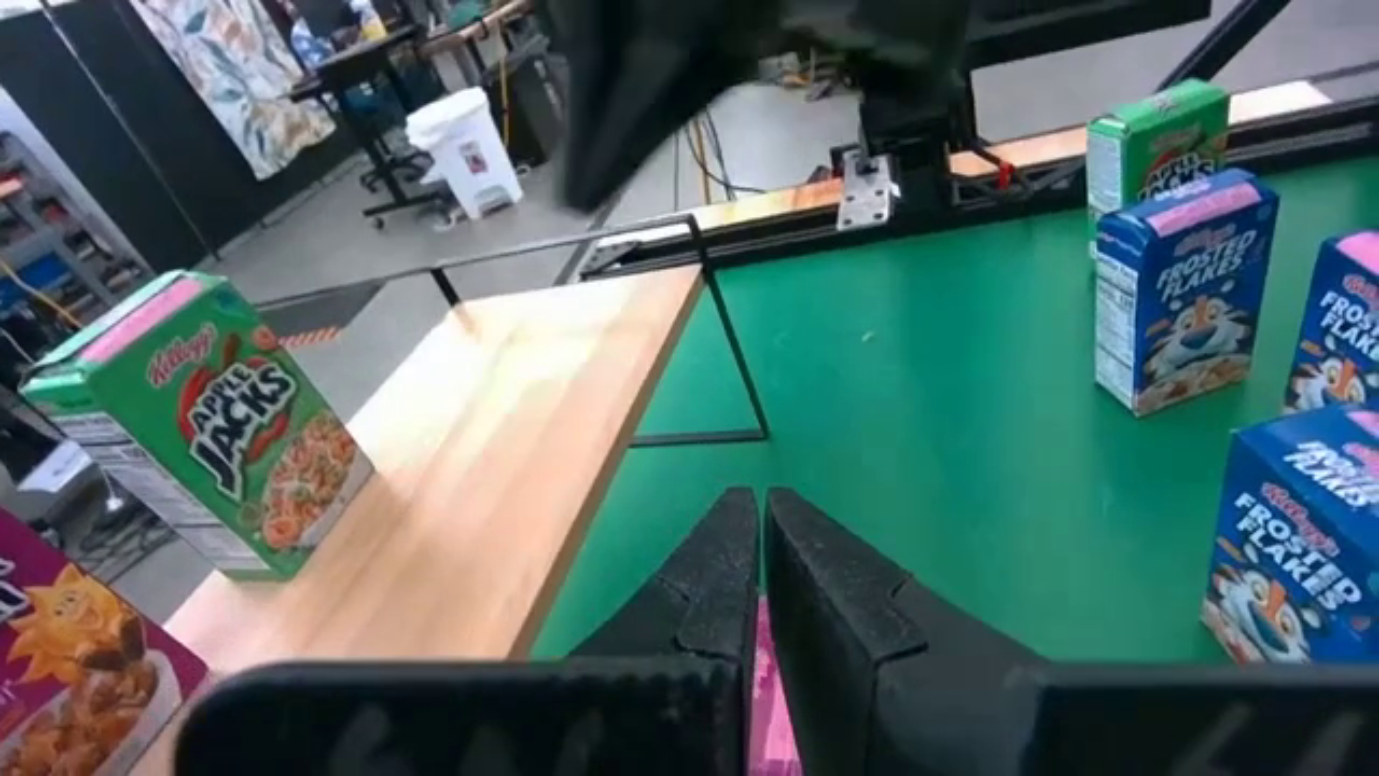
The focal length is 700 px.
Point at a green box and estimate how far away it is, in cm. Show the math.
Location: (175, 389)
Endpoints: (102, 317), (328, 527)
Size in pixels = sqrt((328 - 102)^2 + (527 - 317)^2) = 309 px
Actual size: about 12.9 cm
Distance = focal length * actual size / size in pixels = 700 * 12.9 / 309 = 29.2 cm
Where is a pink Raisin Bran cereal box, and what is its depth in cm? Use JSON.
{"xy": [98, 675], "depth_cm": 24.7}
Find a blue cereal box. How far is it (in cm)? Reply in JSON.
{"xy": [1186, 244], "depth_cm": 36.8}
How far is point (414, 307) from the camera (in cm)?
314.1
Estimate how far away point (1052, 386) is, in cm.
47.0
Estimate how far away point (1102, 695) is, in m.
0.04
